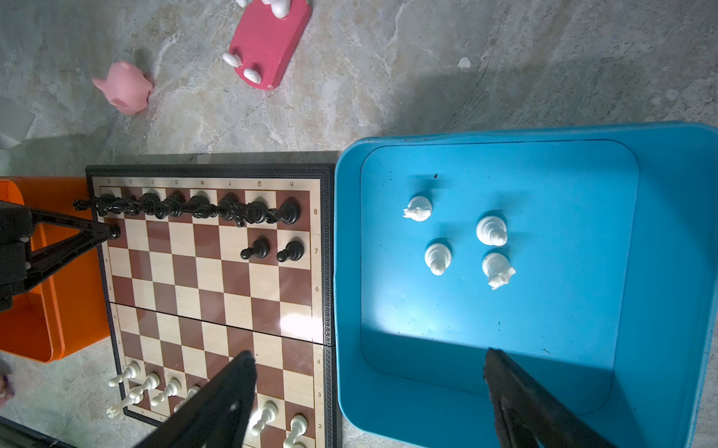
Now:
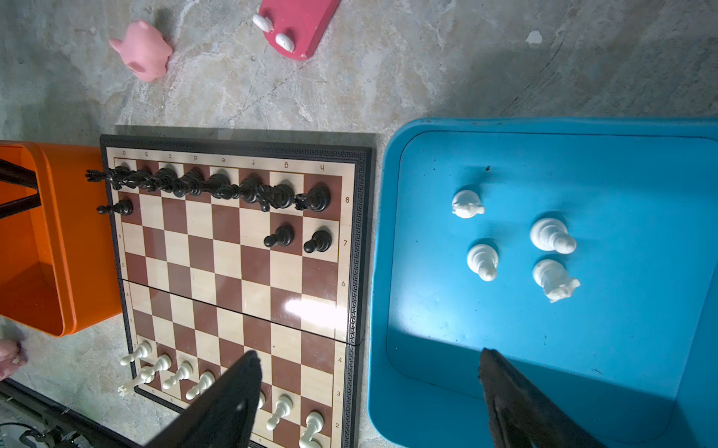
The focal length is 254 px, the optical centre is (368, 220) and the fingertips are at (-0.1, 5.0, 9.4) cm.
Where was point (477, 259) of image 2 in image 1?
[431, 257]
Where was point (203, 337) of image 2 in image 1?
[190, 352]
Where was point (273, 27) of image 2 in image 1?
[242, 62]
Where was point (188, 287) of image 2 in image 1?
[174, 304]
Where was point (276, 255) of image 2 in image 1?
[254, 267]
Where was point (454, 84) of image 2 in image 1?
[401, 105]
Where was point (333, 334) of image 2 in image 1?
[311, 337]
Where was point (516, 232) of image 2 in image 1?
[465, 230]
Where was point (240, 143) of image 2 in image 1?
[217, 166]
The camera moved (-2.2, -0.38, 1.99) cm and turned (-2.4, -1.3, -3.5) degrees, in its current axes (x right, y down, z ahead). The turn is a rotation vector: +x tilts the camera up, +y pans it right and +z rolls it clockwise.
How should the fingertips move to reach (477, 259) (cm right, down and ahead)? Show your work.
In image 1: (431, 257)
Lens distortion: small
Corrected for the turn = (431, 257) rotated by (2.4, 1.3, 3.5) degrees = (435, 250)
Disparity in x = 435 - 477 = -42 px
Pixels from centre = 435 - 368 = 67 px
Depth = (focal length * move right - pixels from centre * move ahead) / disparity = (254 * (-2.2) - 67 * 1.99) / (-42) = (-558.8 - 133.33) / (-42) = -692.13 / (-42) = 16.5 cm
Right of the camera = (x - centre x) * depth / focal length = (477 - 368) * 16.5 / 254 = 7.1 cm
Down from the camera = (y - centre y) * depth / focal length = (259 - 220) * 16.5 / 254 = 2.5 cm
Offset = (right, down, depth) - fingertips = (7.1, 2.5, 16.5) - (-0.1, 5.0, 9.4) = (7.2, -2.5, 7.1) cm
Is that point where the fingertips would close? no
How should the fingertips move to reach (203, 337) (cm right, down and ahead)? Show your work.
In image 1: (190, 352)
Lens distortion: small, but non-square pixels can throw off triangulation
Depth by eye ≈ 25.6 cm
Right of the camera ≈ -16.8 cm
Down from the camera ≈ 11.1 cm
Offset = (right, down, depth) - fingertips = (-16.8, 11.1, 25.6) - (-0.1, 5.0, 9.4) = (-16.7, 6.1, 16.2) cm
Is that point where the fingertips would close? no
